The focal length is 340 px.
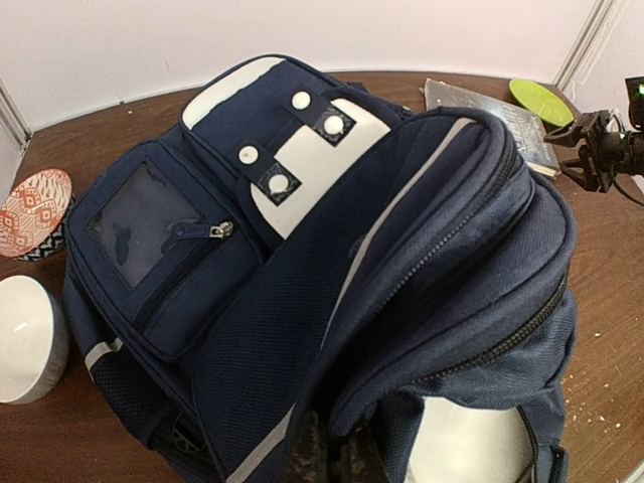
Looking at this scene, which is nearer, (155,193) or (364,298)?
(364,298)

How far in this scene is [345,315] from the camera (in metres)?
0.088

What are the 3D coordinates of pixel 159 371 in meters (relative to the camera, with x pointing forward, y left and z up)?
(0.193, 0.111, -0.078)

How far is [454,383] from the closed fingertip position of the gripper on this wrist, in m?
0.038

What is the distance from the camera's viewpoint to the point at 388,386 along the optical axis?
0.250 ft

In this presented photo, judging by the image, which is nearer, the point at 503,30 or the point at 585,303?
the point at 585,303

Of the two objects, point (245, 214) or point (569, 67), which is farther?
point (569, 67)

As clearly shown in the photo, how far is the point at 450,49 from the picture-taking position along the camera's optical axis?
0.547 m

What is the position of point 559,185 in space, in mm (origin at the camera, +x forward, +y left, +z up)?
(440, -358, 104)

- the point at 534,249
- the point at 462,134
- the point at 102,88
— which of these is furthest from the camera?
the point at 102,88

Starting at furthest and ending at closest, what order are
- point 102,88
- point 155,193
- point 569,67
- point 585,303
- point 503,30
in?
1. point 569,67
2. point 503,30
3. point 102,88
4. point 585,303
5. point 155,193

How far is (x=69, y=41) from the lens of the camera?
1.116ft

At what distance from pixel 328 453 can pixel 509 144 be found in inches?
3.98

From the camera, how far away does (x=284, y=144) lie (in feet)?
0.819

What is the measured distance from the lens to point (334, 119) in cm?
25.7

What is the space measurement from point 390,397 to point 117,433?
0.277m

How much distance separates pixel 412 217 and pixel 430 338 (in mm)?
34

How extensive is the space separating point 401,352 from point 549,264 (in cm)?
4.7

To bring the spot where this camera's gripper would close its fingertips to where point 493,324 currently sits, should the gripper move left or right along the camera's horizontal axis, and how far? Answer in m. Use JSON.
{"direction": "right", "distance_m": 0.039}

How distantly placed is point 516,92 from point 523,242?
641 millimetres

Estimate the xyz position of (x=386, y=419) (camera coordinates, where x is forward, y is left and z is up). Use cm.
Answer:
(8.3, -1.5, -4.5)

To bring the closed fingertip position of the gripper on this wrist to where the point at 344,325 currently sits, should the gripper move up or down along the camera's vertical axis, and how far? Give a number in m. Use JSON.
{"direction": "up", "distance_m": 0.034}

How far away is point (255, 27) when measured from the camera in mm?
437

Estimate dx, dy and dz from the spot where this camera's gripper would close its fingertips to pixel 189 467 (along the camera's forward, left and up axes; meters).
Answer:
(0.099, 0.100, -0.099)

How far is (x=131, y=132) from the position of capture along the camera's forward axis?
0.410 m

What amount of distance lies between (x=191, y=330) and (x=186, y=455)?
0.092m

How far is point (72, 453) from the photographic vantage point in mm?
210
